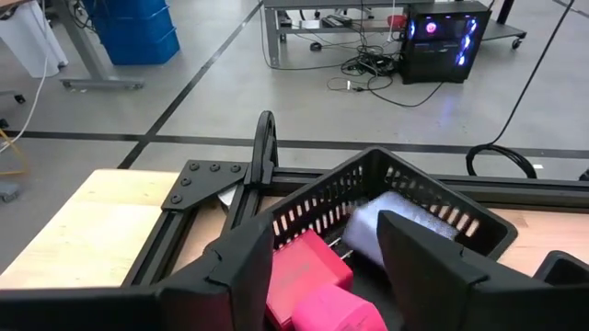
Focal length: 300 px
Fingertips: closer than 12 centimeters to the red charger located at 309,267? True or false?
True

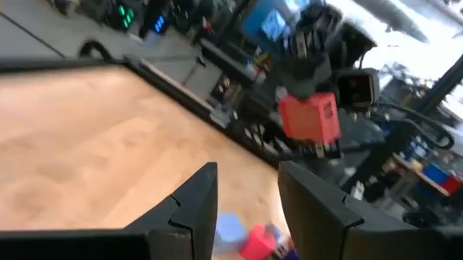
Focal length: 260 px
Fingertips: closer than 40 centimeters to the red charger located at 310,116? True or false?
True

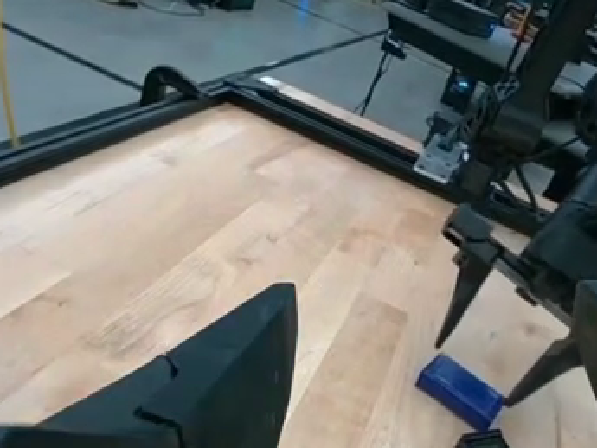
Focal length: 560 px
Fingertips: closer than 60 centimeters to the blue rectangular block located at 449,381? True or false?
True

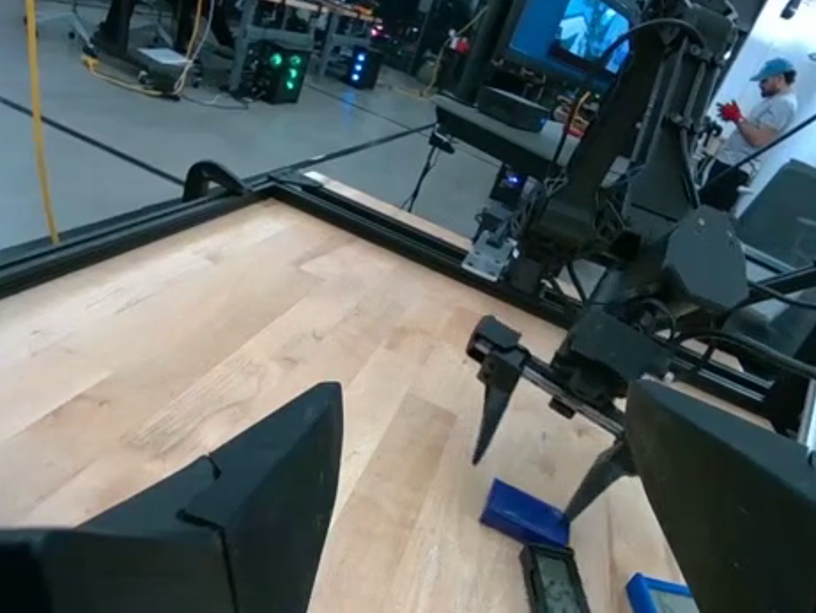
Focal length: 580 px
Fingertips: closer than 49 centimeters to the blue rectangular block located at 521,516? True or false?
True

